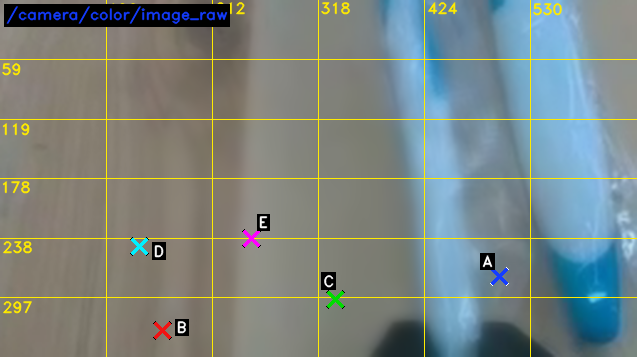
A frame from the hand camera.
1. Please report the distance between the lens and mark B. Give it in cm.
It's 10.5cm away.
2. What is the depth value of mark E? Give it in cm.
Around 11.2cm.
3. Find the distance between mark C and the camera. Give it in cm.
It's about 10.7cm away.
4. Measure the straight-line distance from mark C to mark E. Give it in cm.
Close to 1.5cm.
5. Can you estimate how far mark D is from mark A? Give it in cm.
4.8cm or so.
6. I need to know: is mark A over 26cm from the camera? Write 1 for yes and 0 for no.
0
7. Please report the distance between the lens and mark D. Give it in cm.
Mark D sits about 11.1cm away.
